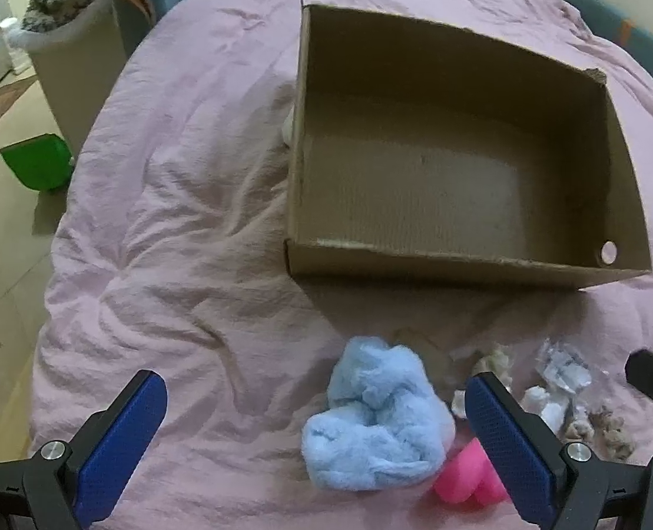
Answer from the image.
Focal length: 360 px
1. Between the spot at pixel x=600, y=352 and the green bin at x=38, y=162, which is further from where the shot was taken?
the green bin at x=38, y=162
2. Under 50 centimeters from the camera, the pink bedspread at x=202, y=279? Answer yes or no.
yes
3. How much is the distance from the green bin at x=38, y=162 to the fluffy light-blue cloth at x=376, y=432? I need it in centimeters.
116.3 centimeters
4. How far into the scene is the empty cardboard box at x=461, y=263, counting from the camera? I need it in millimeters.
195 millimeters
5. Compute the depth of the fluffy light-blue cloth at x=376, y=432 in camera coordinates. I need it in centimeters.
16.6 centimeters
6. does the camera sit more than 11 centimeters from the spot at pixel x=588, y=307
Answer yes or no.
yes
